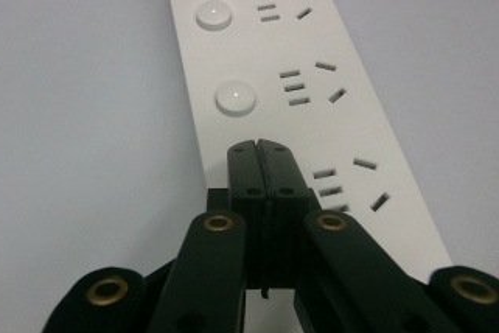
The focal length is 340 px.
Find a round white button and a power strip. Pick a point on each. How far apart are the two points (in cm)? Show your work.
Round white button: at (212, 21), depth ≈ 14.1 cm
Power strip: at (280, 87), depth ≈ 12.9 cm
Offset in the image plane ≈ 4.2 cm
Depth offset = 14.1 − 12.9 = 1.2 cm
Distance = √(offset in the image plane² + depth offset²) = √(4.2² + 1.2²) = 4.4 cm
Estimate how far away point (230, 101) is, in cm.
12.5
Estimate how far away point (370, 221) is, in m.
0.11
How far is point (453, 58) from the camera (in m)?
0.17
